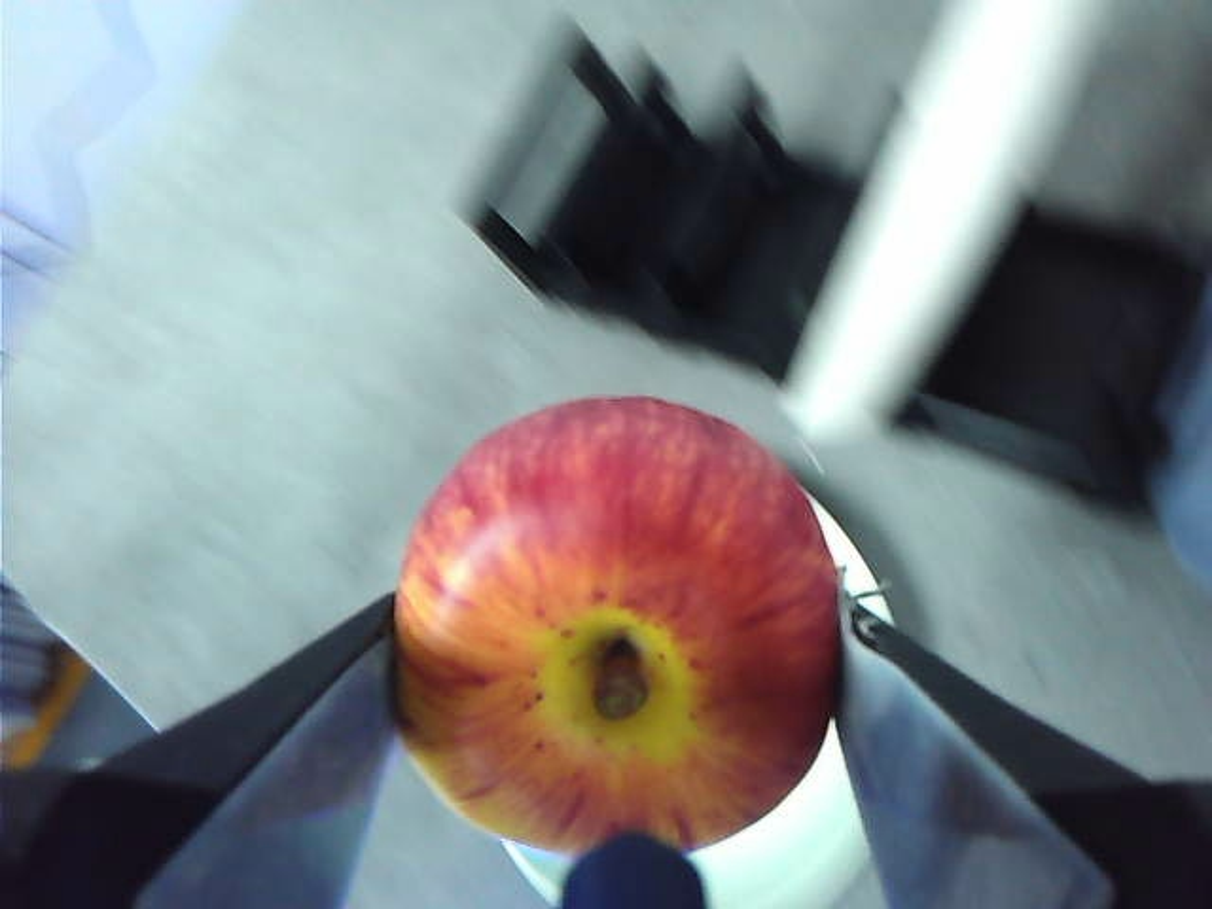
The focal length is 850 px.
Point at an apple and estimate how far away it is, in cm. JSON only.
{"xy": [616, 595], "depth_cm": 10.8}
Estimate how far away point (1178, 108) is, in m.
0.389
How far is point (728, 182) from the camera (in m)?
0.431
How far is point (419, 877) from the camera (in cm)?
40.6
